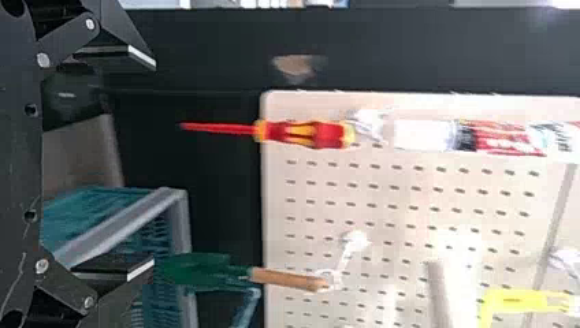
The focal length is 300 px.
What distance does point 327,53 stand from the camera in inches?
16.53

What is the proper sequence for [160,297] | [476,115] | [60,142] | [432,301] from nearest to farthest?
[432,301], [476,115], [60,142], [160,297]

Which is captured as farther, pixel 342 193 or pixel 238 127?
pixel 342 193

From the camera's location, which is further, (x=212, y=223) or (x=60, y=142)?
(x=212, y=223)

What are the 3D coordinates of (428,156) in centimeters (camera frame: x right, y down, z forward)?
(18.4, -0.9, 39.2)

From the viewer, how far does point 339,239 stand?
441mm

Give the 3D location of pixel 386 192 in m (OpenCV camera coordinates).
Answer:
(0.134, 0.041, 0.412)

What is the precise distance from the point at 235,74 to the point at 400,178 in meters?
0.281

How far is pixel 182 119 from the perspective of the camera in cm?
46.8

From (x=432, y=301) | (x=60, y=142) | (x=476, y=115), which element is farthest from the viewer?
(x=60, y=142)

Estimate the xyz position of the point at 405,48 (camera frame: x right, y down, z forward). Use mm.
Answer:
(159, -158, 406)

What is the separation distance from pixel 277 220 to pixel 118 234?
216mm

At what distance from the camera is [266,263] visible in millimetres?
473

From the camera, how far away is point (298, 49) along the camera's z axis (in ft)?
1.388

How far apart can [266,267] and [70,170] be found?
325 millimetres

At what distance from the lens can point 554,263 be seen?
0.409 metres

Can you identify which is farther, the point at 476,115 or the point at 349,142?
the point at 476,115

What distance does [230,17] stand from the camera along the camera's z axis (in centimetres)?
42.5

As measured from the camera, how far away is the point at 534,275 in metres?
0.418

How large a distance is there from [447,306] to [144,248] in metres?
0.418

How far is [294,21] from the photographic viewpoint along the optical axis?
415 mm

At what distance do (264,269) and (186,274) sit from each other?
9.9 cm

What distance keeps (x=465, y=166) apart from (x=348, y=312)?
0.289m
